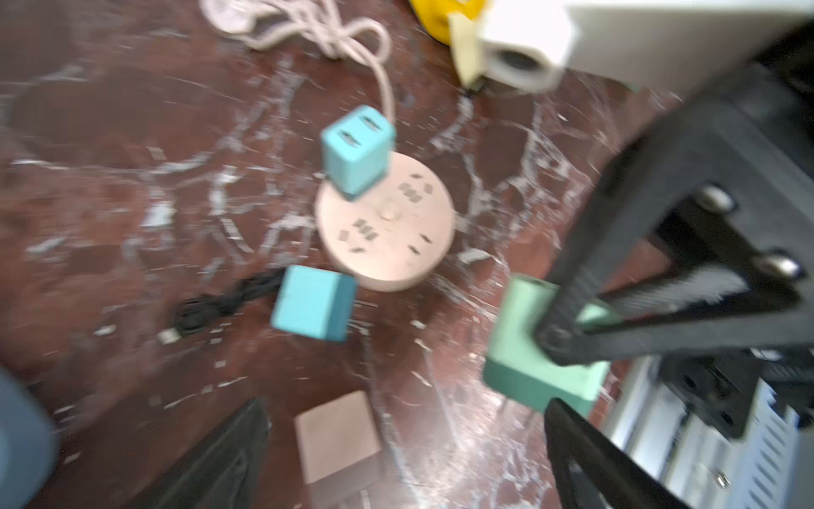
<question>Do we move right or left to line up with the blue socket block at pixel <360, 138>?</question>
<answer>left</answer>
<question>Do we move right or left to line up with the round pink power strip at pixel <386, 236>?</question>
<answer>left</answer>
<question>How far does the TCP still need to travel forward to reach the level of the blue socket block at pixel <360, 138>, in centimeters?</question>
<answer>12.2 cm</answer>
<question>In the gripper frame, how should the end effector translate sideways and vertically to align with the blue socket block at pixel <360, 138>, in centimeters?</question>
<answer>left by 2.7 cm, up by 6.8 cm</answer>
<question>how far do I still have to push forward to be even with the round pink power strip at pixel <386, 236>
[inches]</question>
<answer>5.0 in</answer>
